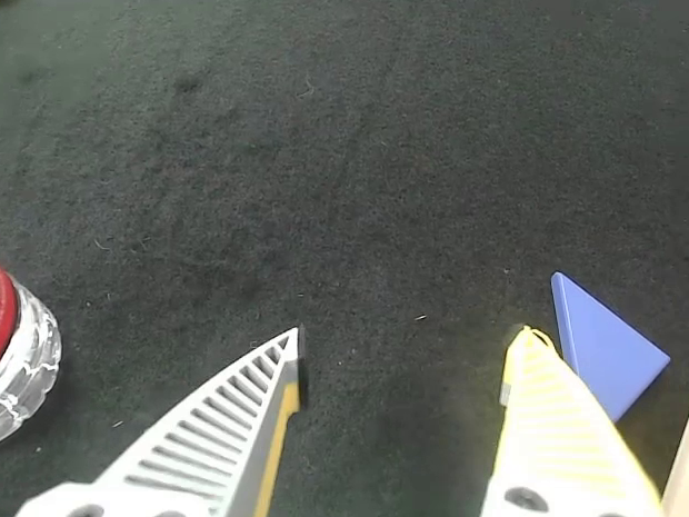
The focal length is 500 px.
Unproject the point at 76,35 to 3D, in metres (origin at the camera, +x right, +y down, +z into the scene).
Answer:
(-0.159, -0.132, 0.298)

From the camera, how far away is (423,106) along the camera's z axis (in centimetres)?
25.8

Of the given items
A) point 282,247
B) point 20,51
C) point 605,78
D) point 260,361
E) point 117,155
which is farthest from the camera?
point 20,51

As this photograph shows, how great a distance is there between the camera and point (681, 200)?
0.722 feet

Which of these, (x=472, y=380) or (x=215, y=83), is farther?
(x=215, y=83)

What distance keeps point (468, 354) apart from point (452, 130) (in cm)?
11.7

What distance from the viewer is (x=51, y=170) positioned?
0.24 meters

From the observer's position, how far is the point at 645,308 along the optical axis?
0.19m

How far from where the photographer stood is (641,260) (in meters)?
0.20

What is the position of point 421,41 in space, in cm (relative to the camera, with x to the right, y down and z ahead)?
(4.4, -12.4, 28.8)

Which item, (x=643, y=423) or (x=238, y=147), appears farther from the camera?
(x=238, y=147)

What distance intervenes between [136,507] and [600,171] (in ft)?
0.75

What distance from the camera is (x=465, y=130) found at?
247 millimetres

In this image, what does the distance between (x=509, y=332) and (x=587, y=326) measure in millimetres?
26

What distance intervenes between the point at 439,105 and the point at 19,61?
23.8 centimetres

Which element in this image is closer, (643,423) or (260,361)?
(260,361)

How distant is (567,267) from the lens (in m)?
0.20

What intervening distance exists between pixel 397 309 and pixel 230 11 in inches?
8.86

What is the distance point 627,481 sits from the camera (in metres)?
0.08

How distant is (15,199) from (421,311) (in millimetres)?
189

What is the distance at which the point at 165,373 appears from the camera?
18.2 centimetres

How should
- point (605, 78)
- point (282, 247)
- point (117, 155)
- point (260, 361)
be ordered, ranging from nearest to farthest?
point (260, 361) → point (282, 247) → point (117, 155) → point (605, 78)

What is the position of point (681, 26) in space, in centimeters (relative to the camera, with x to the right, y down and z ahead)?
(19.6, -13.5, 29.1)
